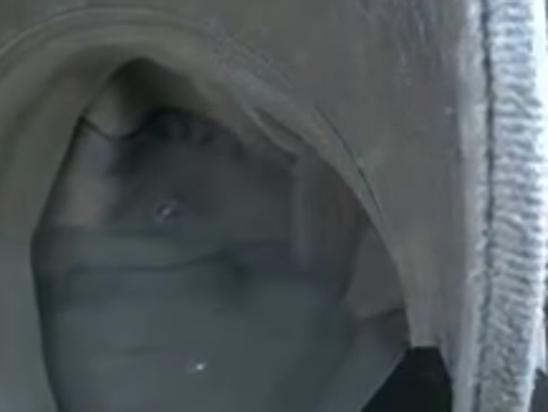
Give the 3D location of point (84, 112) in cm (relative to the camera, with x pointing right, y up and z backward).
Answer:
(-3.9, 1.9, -17.7)

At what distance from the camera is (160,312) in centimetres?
17.8

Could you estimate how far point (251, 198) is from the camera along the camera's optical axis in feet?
0.563

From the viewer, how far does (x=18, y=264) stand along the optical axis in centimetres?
18.1

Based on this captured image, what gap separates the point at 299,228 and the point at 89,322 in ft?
0.172

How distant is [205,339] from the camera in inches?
6.90

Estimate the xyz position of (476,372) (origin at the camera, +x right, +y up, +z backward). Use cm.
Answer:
(1.9, -1.5, -7.3)

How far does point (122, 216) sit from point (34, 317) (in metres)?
0.030

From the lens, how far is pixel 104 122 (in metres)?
0.177

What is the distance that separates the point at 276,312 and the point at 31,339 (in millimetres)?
55

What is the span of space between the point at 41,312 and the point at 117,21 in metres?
0.068

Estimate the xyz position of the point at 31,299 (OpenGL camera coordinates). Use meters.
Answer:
(-0.052, -0.020, -0.183)

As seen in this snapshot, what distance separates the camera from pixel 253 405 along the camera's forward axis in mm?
170

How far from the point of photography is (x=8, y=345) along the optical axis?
0.180 meters

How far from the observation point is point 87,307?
0.599ft

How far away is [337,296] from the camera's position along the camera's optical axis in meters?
0.163
